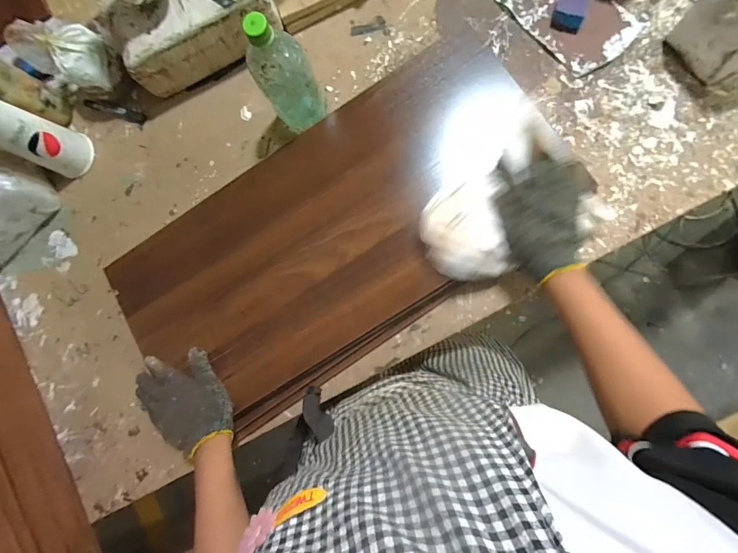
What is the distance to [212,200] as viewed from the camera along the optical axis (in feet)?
1.858

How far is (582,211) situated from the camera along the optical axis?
482 mm

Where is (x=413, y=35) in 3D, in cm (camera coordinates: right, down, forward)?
(7.7, -41.1, 60.5)

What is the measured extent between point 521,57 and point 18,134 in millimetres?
794

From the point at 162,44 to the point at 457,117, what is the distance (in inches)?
18.43

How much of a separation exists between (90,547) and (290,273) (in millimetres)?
569

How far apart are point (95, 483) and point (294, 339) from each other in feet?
1.487

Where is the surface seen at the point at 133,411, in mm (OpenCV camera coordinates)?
(-407, 233, 614)

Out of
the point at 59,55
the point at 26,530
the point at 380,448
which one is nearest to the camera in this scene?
the point at 380,448

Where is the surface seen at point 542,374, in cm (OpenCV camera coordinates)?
(63.4, 35.9, 129.5)

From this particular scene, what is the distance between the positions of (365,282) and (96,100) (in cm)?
60.2

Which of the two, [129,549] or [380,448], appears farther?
[129,549]

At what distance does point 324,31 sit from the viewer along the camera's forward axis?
2.074ft

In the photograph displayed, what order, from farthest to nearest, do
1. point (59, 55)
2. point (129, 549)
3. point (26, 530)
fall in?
point (129, 549) → point (59, 55) → point (26, 530)

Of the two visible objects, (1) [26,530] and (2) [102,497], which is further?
(2) [102,497]

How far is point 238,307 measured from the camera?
549 millimetres

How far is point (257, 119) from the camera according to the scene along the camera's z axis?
0.627 metres

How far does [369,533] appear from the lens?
0.209 metres

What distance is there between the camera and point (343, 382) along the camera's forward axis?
1.824 feet

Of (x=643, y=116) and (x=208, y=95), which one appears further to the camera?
(x=208, y=95)

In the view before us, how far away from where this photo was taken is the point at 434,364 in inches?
22.47

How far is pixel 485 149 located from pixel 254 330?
43.5 centimetres

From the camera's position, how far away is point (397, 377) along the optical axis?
1.601ft
